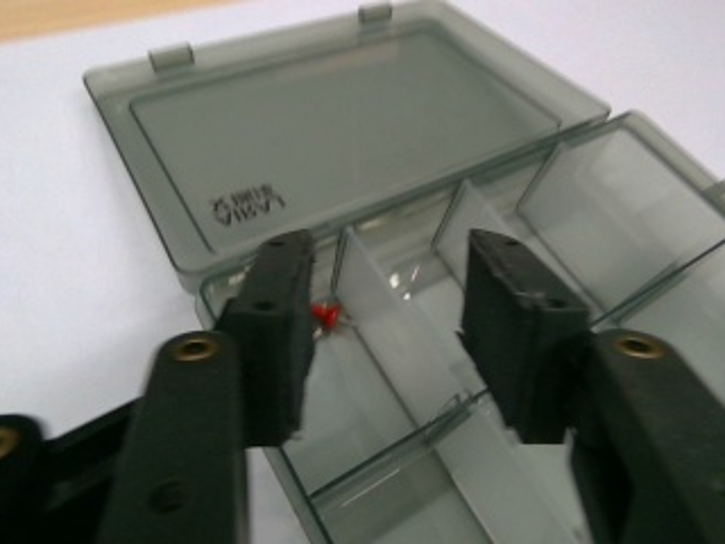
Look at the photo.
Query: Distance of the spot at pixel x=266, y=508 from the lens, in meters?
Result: Depth: 0.145 meters.
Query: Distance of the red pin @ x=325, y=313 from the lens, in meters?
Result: Depth: 0.176 meters.
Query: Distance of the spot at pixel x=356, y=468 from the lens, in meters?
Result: Depth: 0.149 meters.
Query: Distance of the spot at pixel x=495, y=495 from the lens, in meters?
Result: Depth: 0.136 meters.
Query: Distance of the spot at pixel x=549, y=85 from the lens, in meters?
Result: Depth: 0.240 meters.
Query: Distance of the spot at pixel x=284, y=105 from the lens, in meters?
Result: Depth: 0.230 meters.
